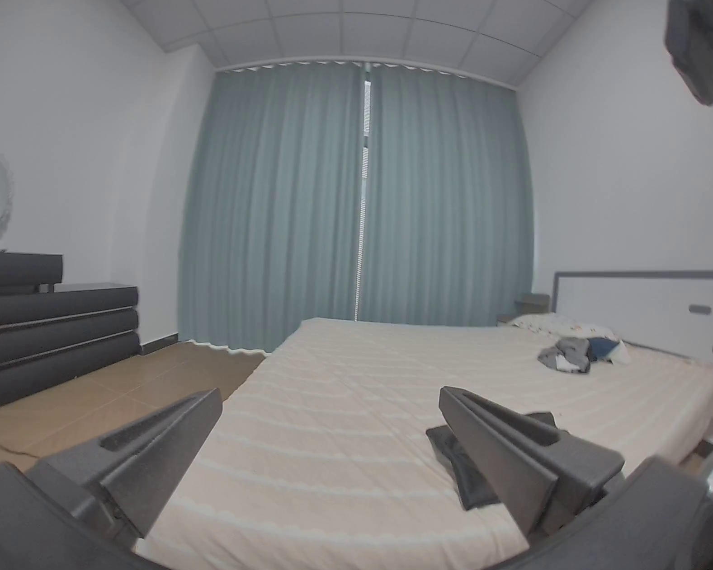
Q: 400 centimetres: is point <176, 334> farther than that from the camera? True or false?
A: false
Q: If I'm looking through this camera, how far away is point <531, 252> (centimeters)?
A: That's 199 centimetres.
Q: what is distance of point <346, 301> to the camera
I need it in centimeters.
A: I'd say 189 centimetres.
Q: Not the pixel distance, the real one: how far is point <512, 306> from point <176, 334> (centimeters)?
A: Somewhere around 316 centimetres.
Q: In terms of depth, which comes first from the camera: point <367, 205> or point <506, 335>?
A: Point <506, 335>.
